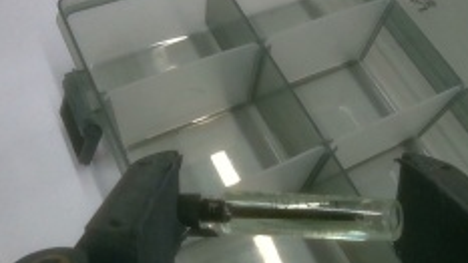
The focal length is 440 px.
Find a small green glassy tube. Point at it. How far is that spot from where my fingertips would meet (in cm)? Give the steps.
Where the fingertips would meet: at (282, 180), depth ~ 11.2 cm
Small green glassy tube: at (322, 217), depth ~ 8.4 cm
Forward = object depth - fingertip depth = 8.4 - 11.2 = -2.8 cm
Right of the fingertips ~ 0.5 cm
Down from the fingertips ~ 0.6 cm
Distance = sqrt(forward**2 + right**2 + down**2) = sqrt((-2.8)**2 + 0.5**2 + 0.6**2) = 2.9 cm
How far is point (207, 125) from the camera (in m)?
0.193
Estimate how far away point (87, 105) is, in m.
0.155
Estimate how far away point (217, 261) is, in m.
0.169
